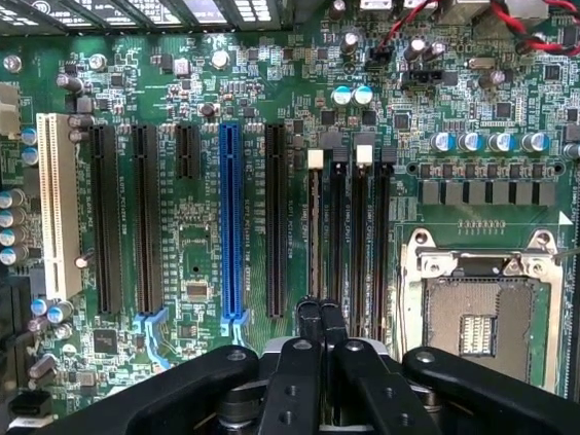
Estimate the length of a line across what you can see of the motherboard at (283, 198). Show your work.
Real span ≈ 26.8 cm
Edges: (2, 210), (579, 187)
Span in pixels = √((579 - 2)² + (210 - 187)²) = 577 px
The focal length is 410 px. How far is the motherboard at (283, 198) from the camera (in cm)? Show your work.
Distance from the camera = focal length × real span / span in pixels = 410 × 26.8 / 577 = 19.0 cm
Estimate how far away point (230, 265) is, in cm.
18.9
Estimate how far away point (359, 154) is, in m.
0.168
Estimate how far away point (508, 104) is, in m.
0.181
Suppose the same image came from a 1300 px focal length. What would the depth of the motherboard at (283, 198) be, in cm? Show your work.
Distance from the camera = focal length × real span / span in pixels = 1300 × 26.8 / 577 = 60.4 cm
